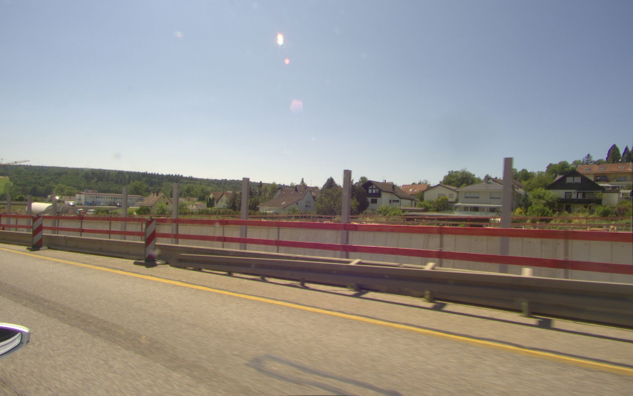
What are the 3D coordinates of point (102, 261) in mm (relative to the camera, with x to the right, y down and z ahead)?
(-5873, 1519, 8879)

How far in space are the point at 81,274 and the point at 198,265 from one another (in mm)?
2449

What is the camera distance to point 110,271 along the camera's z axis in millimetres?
7513

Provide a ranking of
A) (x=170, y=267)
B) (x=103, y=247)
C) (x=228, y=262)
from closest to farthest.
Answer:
1. (x=228, y=262)
2. (x=170, y=267)
3. (x=103, y=247)

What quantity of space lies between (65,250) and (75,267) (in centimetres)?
422

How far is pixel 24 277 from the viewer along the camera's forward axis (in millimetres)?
6889

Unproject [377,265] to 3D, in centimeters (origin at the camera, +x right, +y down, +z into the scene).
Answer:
(621, 602, 3297)

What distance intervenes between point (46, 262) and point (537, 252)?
3059 centimetres

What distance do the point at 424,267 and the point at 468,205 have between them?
42.3 metres

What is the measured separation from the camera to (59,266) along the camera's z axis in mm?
8121

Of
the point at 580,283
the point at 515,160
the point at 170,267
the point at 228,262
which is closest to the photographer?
the point at 228,262

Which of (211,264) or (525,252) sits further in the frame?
(525,252)

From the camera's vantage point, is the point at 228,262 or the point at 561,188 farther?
the point at 561,188

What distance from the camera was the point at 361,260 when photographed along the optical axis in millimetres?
34116

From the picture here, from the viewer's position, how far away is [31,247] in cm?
1164

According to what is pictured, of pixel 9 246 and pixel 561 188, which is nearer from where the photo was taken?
pixel 9 246

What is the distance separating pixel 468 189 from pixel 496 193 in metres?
5.29

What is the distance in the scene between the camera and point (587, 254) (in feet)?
80.2

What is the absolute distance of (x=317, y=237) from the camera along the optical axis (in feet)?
124

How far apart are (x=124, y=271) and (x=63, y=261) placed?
112 inches

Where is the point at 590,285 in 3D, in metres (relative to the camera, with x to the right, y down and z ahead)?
(20.25, 5.82, 23.97)

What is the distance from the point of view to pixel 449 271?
2923cm

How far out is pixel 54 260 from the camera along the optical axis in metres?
9.09
